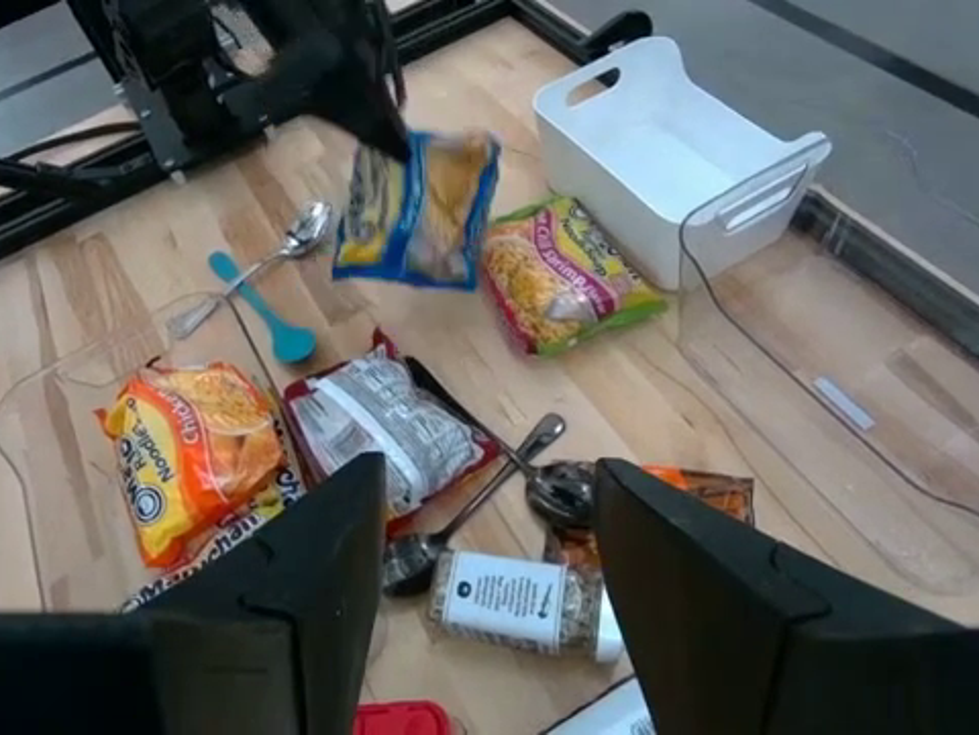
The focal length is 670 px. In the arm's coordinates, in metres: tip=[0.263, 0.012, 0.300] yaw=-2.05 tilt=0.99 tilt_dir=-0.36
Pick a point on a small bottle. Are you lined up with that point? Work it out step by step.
Small bottle: pixel (533, 605)
Spot straight below the gripper: (555, 733)
Error right in the image: about -0.005 m
Error up in the image: about 0.057 m
Image right, in the arm's axes = (cos(yaw), sin(yaw)) = (cos(-2.05), sin(-2.05)) = (-0.461, -0.887)
Image up, in the arm's axes = (-sin(yaw), cos(yaw)) = (0.887, -0.461)
Move = error right * image right + error up * image up = -0.005 * (-0.461, -0.887) + 0.057 * (0.887, -0.461) = (0.053, -0.022) m
Target = tip + move = (0.263, 0.012) + (0.053, -0.022) = (0.316, -0.010) m
Distance to move = sqrt(0.053^2 + (-0.022)^2) = 0.057 m
Lined up (within 0.02 m)? 0.057 >= 0.02, so no
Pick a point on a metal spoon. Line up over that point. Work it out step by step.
Metal spoon: pixel (415, 550)
Spot straight below the gripper: (555, 733)
Error right in the image: about -0.076 m
Error up in the image: about 0.101 m
Image right, in the arm's axes = (cos(yaw), sin(yaw)) = (cos(-2.05), sin(-2.05)) = (-0.461, -0.887)
Image up, in the arm's axes = (-sin(yaw), cos(yaw)) = (0.887, -0.461)
Move = error right * image right + error up * image up = -0.076 * (-0.461, -0.887) + 0.101 * (0.887, -0.461) = (0.125, 0.021) m
Target = tip + move = (0.263, 0.012) + (0.125, 0.021) = (0.388, 0.033) m
Distance to move = sqrt(0.125^2 + 0.021^2) = 0.127 m
Lined up before the move (within 0.02 m)? 0.127 >= 0.02, so no
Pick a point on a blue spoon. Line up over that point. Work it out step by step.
Blue spoon: pixel (292, 337)
Spot straight below the gripper: (555, 733)
Error right in the image: about -0.181 m
Error up in the image: about 0.286 m
Image right, in the arm's axes = (cos(yaw), sin(yaw)) = (cos(-2.05), sin(-2.05)) = (-0.461, -0.887)
Image up, in the arm's axes = (-sin(yaw), cos(yaw)) = (0.887, -0.461)
Move = error right * image right + error up * image up = -0.181 * (-0.461, -0.887) + 0.286 * (0.887, -0.461) = (0.337, 0.029) m
Target = tip + move = (0.263, 0.012) + (0.337, 0.029) = (0.600, 0.041) m
Distance to move = sqrt(0.337^2 + 0.029^2) = 0.338 m
Lined up before the move (within 0.02 m)? 0.338 >= 0.02, so no
